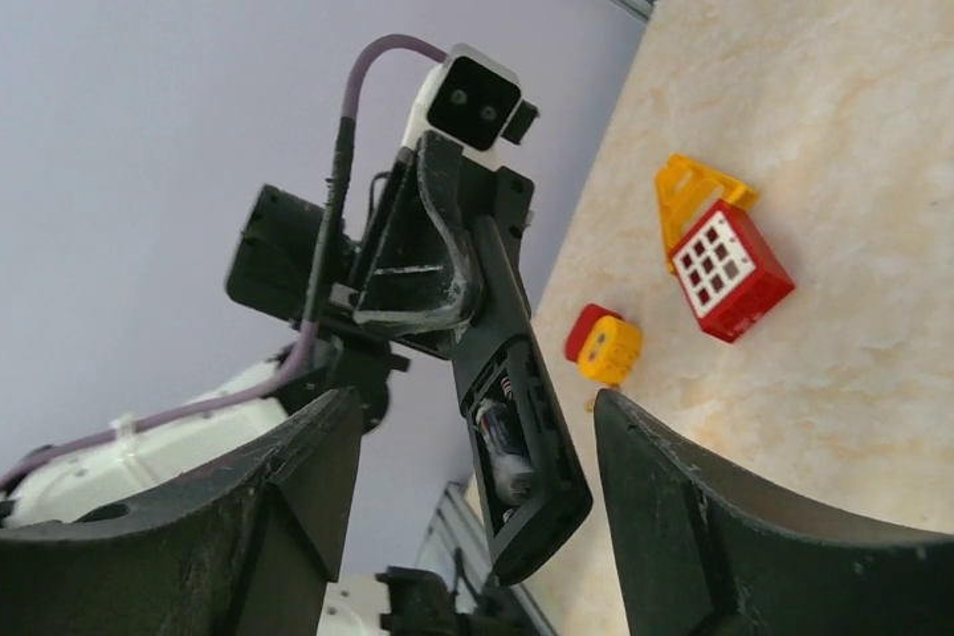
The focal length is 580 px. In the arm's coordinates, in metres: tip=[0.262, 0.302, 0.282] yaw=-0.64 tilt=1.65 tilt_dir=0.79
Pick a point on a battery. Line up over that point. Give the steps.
Battery: at (514, 473)
Where the gripper would land: (527, 421)
Error right in the image: about -0.006 m
Error up in the image: about -0.014 m
Image right, in the arm's axes = (cos(yaw), sin(yaw)) = (cos(-0.64), sin(-0.64)) = (0.802, -0.597)
Image up, in the arm's axes = (-sin(yaw), cos(yaw)) = (0.597, 0.802)
Move = error right * image right + error up * image up = -0.006 * (0.802, -0.597) + (-0.014) * (0.597, 0.802) = (-0.013, -0.008) m
New position = tip + move = (0.262, 0.302) + (-0.013, -0.008) = (0.249, 0.294) m
Distance to move = sqrt((-0.013)^2 + (-0.008)^2) = 0.015 m
Lined up already (within 0.02 m)? 0.015 < 0.02, so yes
